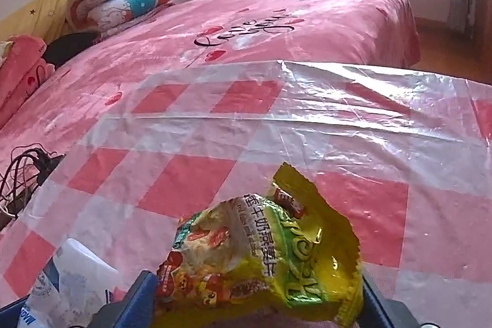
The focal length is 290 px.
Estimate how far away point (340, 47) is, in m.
0.519
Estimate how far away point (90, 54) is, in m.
1.204
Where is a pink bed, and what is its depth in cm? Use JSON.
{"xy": [254, 23], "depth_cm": 73.1}
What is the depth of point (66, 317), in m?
0.119
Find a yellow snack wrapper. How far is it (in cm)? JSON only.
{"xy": [259, 264], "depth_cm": 10.4}
